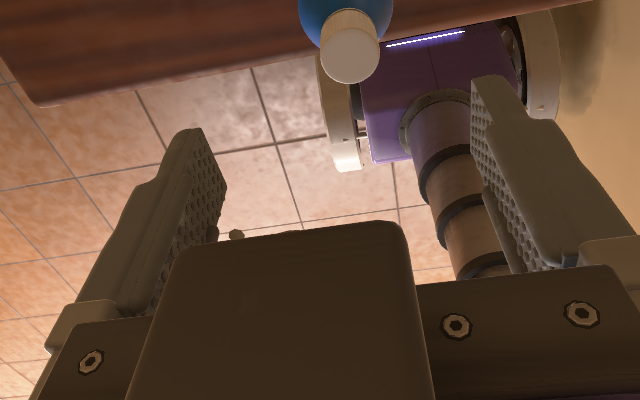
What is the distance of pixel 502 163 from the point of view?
10.9cm

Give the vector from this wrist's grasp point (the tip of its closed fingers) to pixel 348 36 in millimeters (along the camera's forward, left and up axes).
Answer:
(87, -10, 68)

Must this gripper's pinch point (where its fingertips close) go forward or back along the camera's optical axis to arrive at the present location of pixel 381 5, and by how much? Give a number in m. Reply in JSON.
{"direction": "forward", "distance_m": 0.131}

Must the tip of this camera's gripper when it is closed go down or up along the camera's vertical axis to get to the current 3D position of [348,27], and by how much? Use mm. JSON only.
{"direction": "up", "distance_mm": 72}

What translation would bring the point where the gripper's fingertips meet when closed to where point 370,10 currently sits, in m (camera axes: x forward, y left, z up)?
(0.119, -0.025, 0.096)

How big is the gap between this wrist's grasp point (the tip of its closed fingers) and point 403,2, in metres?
0.343

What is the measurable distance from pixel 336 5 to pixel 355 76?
50 mm

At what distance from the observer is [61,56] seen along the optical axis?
48.3 centimetres

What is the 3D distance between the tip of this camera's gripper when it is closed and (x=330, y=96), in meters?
0.904

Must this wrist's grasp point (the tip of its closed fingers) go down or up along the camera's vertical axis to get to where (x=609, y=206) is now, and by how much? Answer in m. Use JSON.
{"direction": "down", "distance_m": 0.023}

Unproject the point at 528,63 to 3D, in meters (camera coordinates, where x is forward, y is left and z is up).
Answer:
(0.973, -0.458, 0.300)

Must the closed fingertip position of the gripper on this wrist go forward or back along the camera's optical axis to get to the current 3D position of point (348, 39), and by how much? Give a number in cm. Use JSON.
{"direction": "forward", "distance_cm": 8.8}

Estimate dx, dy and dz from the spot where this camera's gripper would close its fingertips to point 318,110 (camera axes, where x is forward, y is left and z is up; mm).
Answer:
(1268, 11, 266)

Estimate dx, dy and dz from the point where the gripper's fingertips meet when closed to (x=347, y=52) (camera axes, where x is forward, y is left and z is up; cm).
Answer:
(9.3, -0.9, 6.1)

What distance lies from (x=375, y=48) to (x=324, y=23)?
0.137 ft

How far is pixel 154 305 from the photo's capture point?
4.25 inches

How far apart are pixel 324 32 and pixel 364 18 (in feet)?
0.081

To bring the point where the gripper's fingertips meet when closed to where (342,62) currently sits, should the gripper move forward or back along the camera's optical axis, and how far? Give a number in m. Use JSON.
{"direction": "forward", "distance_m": 0.097}

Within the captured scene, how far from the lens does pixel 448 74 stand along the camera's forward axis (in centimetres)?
100.2

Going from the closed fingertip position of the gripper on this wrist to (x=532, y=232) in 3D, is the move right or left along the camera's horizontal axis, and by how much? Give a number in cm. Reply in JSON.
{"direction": "right", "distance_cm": 3.8}
